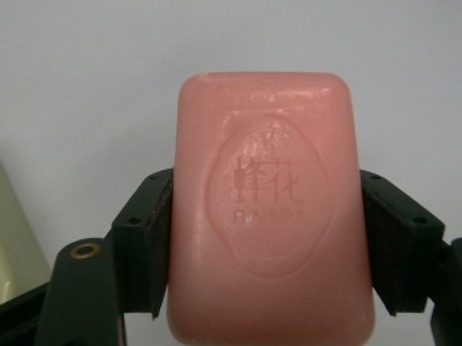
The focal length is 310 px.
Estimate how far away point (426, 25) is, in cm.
22.3
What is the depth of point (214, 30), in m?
0.22
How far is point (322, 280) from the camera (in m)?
0.07
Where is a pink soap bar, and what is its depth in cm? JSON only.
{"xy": [269, 276], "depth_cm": 7.5}
